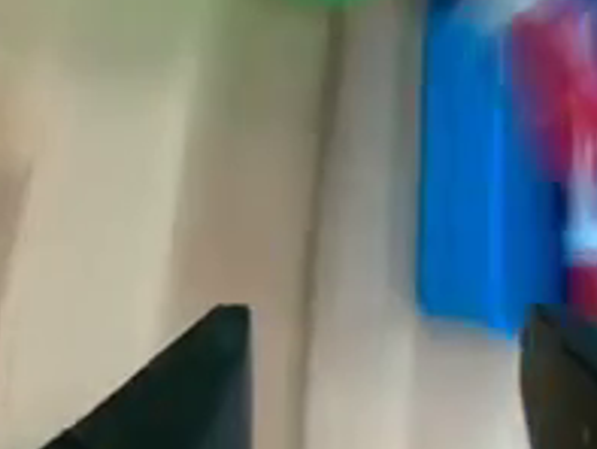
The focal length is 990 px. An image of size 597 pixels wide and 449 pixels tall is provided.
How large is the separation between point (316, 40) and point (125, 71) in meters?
0.07

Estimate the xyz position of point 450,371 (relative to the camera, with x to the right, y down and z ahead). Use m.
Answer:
(0.051, 0.049, 0.331)

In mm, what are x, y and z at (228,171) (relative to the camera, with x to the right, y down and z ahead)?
(-22, -17, 311)

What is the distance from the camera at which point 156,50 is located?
12.16 inches

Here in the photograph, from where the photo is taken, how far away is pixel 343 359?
12.39 inches

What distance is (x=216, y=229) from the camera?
0.30 meters

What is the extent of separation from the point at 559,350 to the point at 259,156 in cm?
22.7

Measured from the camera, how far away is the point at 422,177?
0.34m

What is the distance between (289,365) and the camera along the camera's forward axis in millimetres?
306

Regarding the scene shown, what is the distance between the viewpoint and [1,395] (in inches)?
10.56

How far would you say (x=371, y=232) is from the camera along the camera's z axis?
0.33 meters

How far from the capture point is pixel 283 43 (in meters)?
0.33

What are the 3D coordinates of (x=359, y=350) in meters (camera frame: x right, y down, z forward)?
(0.020, 0.040, 0.318)

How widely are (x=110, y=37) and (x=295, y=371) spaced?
0.12 m

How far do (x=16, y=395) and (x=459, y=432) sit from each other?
0.14 metres

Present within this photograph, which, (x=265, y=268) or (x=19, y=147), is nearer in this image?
(x=19, y=147)

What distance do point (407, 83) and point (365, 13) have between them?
0.03 meters

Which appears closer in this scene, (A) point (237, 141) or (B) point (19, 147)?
(B) point (19, 147)

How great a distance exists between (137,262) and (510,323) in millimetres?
110

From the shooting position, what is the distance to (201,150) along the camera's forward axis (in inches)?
12.14
